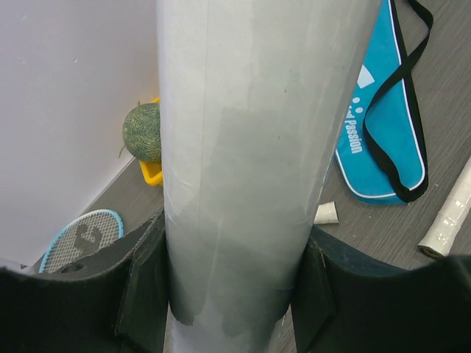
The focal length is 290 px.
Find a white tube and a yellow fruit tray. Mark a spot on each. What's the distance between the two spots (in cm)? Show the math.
White tube: at (326, 215), depth: about 40.2 cm
Yellow fruit tray: at (151, 170), depth: about 56.8 cm
Difference in the image plane: about 30.0 cm
Depth difference = 56.8 - 40.2 = 16.6 cm
Total distance = sqrt(difference in the image plane^2 + depth difference^2) = sqrt(30.0^2 + 16.6^2) = 34.3 cm
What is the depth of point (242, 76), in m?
0.062
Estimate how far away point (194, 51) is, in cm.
6.4
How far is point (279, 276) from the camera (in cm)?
9.5
